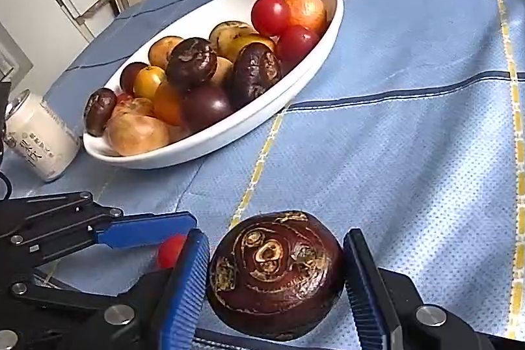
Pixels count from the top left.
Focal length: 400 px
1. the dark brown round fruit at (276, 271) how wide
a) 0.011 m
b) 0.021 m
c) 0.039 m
c
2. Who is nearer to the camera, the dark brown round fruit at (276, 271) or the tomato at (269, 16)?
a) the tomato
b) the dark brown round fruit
b
